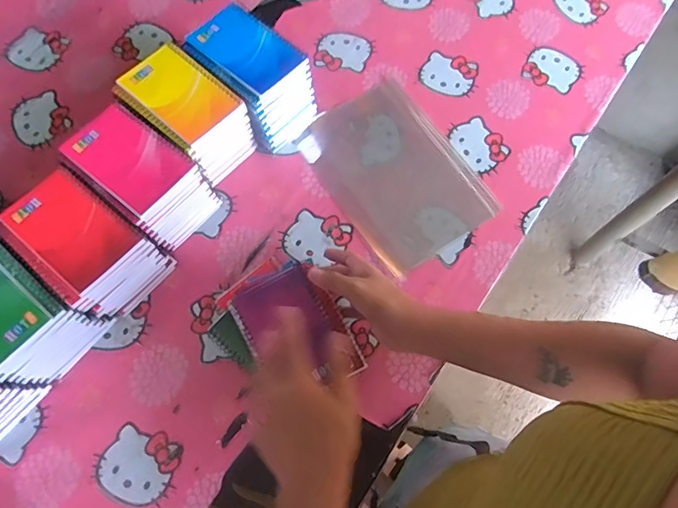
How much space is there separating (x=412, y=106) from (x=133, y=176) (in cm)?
37.6

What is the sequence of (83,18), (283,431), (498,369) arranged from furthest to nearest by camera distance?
(83,18), (498,369), (283,431)

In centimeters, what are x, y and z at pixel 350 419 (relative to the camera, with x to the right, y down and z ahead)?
(1.0, 14.1, 40.3)

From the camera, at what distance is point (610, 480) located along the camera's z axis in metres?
0.220

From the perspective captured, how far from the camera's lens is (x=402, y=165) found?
0.643 metres

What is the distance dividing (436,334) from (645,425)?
22.6cm

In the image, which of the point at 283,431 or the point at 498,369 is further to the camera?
the point at 498,369

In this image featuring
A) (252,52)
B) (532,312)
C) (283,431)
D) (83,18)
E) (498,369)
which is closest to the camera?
(283,431)

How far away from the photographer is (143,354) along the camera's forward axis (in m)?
0.567

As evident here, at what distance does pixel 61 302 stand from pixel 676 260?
143.1 cm

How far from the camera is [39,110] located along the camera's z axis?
692mm

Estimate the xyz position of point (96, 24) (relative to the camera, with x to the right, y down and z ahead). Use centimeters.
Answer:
(-36.9, -35.1, 74.9)

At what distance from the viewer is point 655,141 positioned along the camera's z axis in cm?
167.6

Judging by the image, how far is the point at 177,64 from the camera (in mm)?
582

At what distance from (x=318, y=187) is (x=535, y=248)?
116.9 cm

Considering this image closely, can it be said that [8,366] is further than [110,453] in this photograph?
No

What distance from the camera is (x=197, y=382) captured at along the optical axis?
55.0 centimetres

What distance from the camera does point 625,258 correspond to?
1.507m

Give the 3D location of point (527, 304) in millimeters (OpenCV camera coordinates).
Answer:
(598, 161, 1474)

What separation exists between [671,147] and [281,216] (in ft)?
5.557

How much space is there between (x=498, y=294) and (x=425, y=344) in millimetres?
1102

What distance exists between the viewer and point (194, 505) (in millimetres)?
509

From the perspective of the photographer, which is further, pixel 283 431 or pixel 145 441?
pixel 145 441
